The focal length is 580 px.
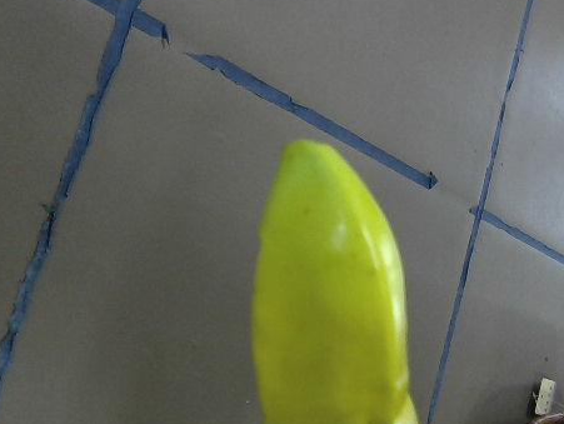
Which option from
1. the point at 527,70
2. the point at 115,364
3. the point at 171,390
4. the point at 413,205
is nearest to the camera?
the point at 115,364

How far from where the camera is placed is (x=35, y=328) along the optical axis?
29.8cm

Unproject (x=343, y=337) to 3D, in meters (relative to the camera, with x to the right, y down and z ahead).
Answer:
(0.012, 0.024, 0.113)

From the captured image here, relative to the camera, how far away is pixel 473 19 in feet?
1.719

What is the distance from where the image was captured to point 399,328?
0.383ft

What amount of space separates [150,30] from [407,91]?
23.3cm

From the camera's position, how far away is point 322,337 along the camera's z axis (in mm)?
113

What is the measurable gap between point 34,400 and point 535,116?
0.556 meters

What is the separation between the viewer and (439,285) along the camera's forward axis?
53.7 cm

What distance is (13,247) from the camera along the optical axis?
286 millimetres

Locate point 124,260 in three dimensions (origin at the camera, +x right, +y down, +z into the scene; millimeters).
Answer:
(-86, 27, 325)

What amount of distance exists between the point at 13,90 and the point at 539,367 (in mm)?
660

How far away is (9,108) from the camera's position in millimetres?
276

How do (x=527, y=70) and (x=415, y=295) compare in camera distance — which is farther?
(x=527, y=70)

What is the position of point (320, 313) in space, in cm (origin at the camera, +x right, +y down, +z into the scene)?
(0.8, 2.0, 11.4)

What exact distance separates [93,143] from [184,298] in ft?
0.353

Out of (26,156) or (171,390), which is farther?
(171,390)

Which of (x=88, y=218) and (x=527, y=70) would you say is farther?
(x=527, y=70)

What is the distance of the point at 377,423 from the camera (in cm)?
11.2

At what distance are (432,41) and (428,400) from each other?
32.6 centimetres

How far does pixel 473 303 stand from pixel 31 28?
469 mm

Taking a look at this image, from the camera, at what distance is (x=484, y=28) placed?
0.539m

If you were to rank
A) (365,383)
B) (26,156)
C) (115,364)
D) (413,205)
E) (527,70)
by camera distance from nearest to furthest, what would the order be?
(365,383), (26,156), (115,364), (413,205), (527,70)
